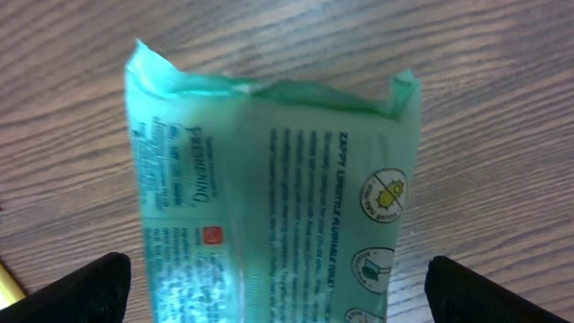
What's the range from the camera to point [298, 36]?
Around 16.8 cm.
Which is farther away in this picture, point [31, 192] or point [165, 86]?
Point [31, 192].
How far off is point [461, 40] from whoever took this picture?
Around 16.3 cm.
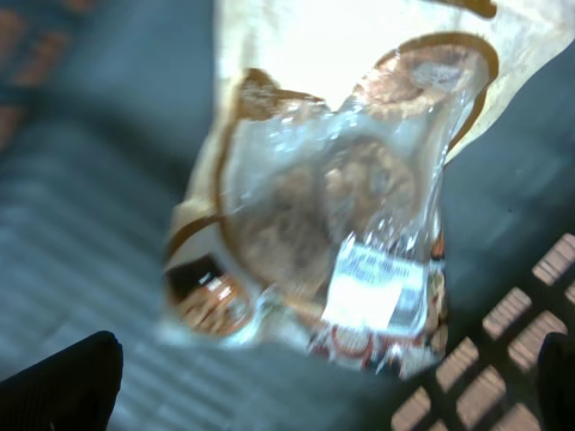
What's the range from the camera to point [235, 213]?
Around 18.8 cm.
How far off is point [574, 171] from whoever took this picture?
Around 19.0 cm.
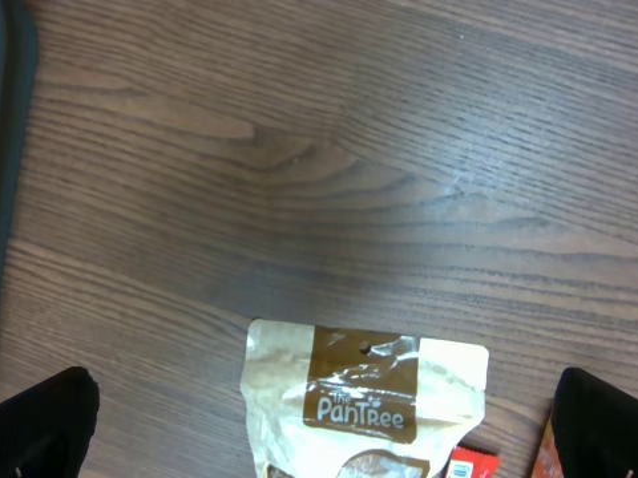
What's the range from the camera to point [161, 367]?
Around 30.6 cm.
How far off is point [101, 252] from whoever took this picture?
Around 29.4 cm.
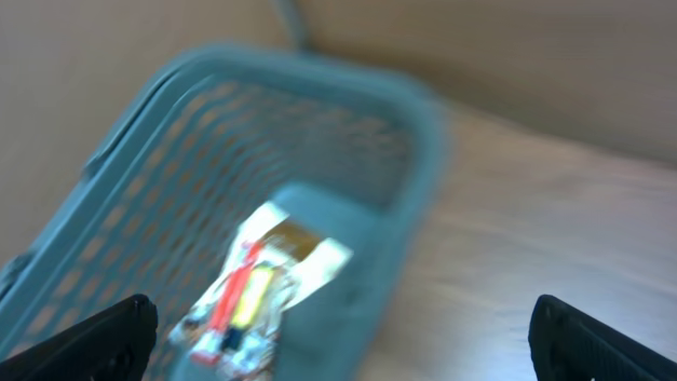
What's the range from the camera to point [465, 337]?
Around 43.8 cm.
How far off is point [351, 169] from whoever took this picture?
Around 43.0 cm.
